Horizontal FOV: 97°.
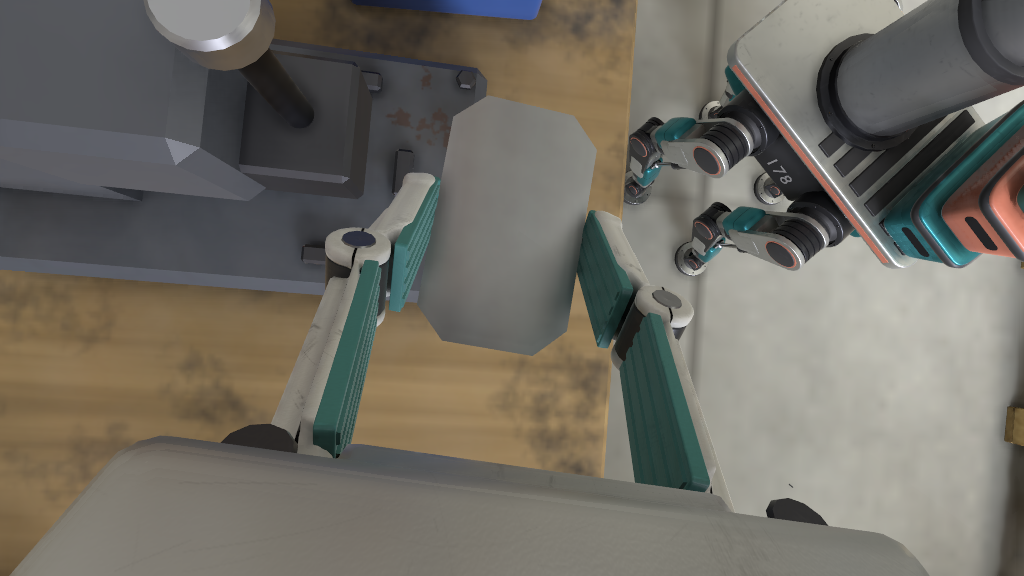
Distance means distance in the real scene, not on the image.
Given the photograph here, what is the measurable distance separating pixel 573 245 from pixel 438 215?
0.055 metres

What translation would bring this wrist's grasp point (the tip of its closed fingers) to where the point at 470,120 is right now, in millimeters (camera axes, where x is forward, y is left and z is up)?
(12, 16, 49)

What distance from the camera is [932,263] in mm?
1411

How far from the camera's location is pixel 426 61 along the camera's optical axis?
320 mm

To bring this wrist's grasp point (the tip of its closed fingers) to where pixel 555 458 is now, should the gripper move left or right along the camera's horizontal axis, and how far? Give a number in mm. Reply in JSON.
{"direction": "right", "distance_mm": 35}

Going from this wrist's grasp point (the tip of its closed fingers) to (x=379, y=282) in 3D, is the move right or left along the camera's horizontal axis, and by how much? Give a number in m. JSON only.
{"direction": "left", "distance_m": 0.035}

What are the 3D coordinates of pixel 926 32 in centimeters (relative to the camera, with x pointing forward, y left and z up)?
(59.7, -54.1, 33.3)

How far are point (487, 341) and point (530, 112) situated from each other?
9.4 centimetres

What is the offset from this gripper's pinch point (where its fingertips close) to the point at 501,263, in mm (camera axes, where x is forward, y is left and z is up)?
(10, 3, -8)

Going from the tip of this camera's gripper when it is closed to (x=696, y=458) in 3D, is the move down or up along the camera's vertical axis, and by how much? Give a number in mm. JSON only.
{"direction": "down", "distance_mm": 50}

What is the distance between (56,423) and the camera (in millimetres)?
314

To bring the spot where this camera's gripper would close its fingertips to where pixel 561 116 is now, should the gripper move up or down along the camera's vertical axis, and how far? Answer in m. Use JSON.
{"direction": "up", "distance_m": 0.053}

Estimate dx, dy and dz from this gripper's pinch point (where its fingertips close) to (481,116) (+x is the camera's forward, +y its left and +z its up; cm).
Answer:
(1.2, 1.1, 5.1)

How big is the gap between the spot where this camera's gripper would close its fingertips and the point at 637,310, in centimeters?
5.9

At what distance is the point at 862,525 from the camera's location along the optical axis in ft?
4.445

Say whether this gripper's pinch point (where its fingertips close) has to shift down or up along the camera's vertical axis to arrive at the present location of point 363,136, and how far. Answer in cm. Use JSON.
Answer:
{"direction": "up", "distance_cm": 6.2}

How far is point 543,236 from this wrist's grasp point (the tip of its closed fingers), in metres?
0.019

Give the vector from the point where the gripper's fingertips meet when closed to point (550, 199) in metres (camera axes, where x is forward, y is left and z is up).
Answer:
(0.014, -0.016, 0.018)

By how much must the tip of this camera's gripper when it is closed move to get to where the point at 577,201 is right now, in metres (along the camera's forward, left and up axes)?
(0.015, -0.028, 0.018)
